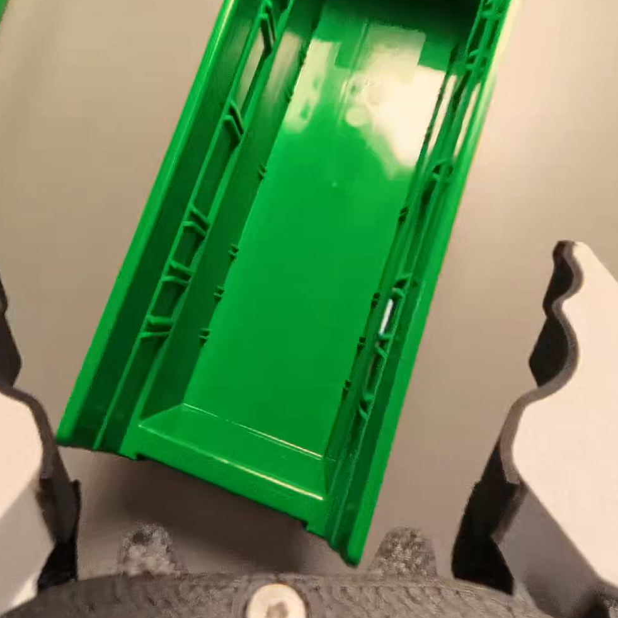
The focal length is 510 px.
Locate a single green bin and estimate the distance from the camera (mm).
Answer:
(328, 187), 269 mm

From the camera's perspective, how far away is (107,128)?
0.281 m

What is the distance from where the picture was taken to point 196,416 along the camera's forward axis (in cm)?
25.8

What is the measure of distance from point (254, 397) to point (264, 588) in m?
0.211

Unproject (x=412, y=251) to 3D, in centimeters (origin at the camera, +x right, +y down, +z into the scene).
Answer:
(4.1, -2.4, 20.7)

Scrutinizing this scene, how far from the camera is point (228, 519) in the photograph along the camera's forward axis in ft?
0.866

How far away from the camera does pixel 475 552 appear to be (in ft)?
0.821

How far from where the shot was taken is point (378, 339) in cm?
20.0

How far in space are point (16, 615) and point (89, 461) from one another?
241 millimetres

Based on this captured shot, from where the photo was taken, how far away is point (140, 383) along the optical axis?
0.703 feet

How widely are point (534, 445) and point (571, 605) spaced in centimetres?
2.0

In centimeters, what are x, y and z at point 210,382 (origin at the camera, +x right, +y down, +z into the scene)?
(-5.3, 3.7, 26.6)

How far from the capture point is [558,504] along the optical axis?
0.229ft

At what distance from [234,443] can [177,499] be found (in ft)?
0.184

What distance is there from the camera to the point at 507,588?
24.1 centimetres
